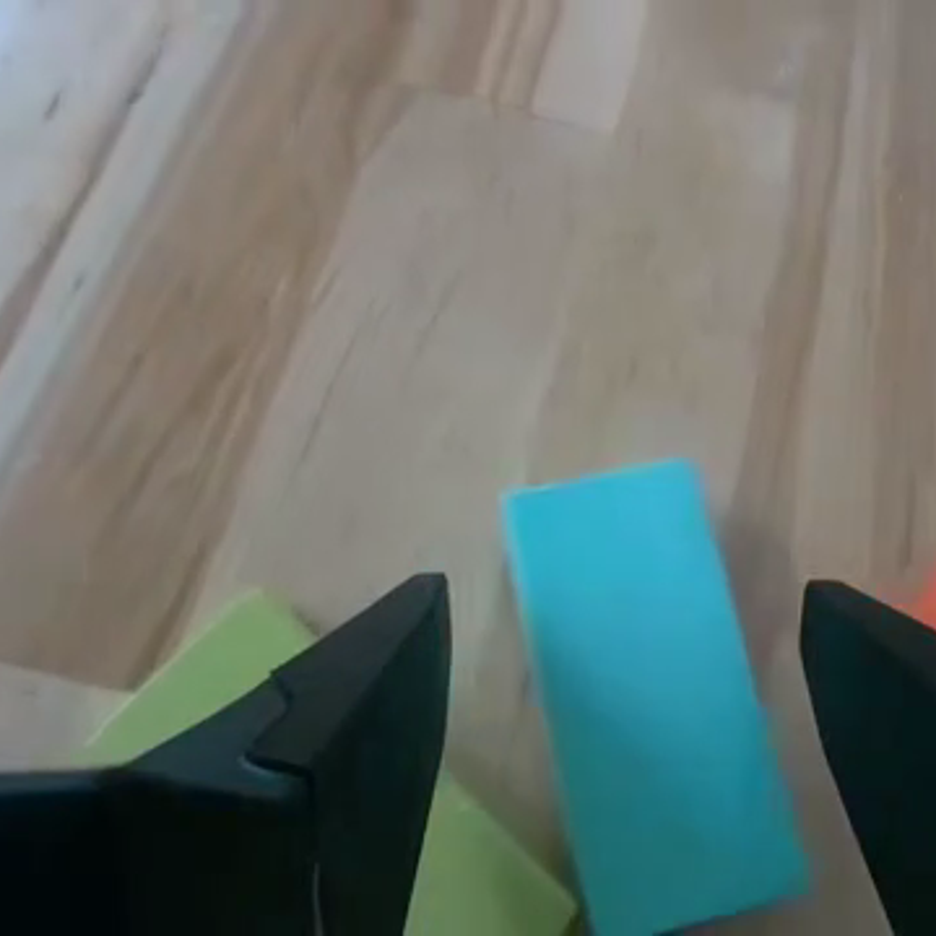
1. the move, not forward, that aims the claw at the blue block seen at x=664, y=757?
right 0.2 centimetres and down 1.7 centimetres
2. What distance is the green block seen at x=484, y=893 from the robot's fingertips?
approximately 4.1 centimetres
